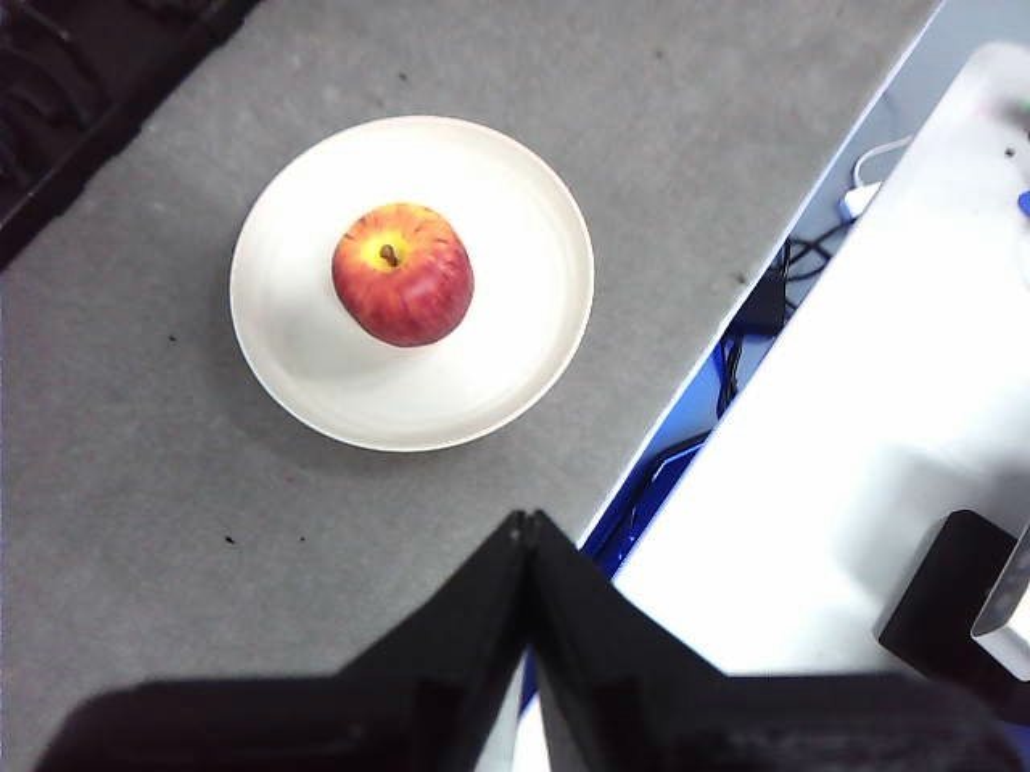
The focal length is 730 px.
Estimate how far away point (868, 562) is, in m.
0.38
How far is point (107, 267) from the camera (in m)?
0.43
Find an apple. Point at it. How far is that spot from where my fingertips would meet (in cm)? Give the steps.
Where the fingertips would meet: at (526, 534), depth: about 13.3 cm
Apple: at (403, 269), depth: about 36.1 cm
Forward = object depth - fingertip depth = 36.1 - 13.3 = 22.8 cm
Right of the fingertips: about -6.1 cm
Down from the fingertips: about -8.5 cm
Straight-line distance = sqrt(forward^2 + right^2 + down^2) = sqrt(22.8^2 + (-6.1)^2 + (-8.5)^2) = 25.1 cm
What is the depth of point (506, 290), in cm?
41.6
